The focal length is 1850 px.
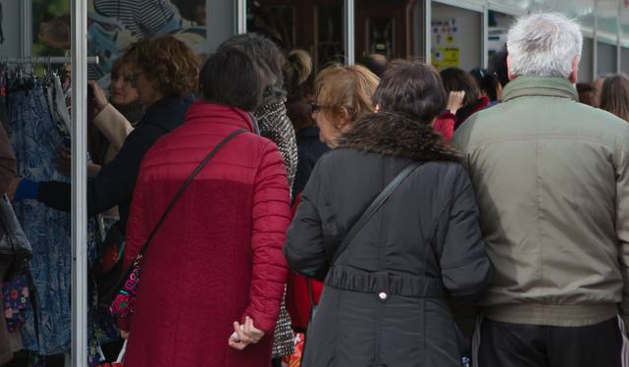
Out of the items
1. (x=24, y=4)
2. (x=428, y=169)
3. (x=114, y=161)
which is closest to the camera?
(x=428, y=169)

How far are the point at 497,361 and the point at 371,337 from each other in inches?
15.3

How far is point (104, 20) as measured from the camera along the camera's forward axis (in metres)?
8.85

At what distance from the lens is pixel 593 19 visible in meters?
21.2

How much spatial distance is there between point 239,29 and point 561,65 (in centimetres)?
388

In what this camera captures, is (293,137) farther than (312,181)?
Yes

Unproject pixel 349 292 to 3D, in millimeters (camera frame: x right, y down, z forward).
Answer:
(95, 295, 4996)

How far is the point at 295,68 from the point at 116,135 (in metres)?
1.39

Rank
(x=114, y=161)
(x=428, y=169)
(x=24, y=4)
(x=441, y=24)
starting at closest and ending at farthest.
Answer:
(x=428, y=169)
(x=114, y=161)
(x=24, y=4)
(x=441, y=24)

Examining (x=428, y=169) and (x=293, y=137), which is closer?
(x=428, y=169)

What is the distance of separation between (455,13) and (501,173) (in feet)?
30.9

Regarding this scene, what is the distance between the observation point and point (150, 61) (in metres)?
6.68

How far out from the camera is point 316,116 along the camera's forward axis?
665 cm

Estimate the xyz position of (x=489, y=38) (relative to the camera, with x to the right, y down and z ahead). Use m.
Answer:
(1.43, -1.18, 15.25)

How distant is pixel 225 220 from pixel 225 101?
0.39 meters

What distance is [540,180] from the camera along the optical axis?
504 cm

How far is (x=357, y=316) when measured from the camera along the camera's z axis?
4963mm

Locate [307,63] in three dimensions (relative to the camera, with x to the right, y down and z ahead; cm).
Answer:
(-3, -56, 872)

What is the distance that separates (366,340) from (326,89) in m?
1.71

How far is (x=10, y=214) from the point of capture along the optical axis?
6524 mm

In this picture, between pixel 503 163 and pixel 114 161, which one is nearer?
pixel 503 163

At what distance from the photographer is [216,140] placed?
583cm

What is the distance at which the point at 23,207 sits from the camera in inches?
287
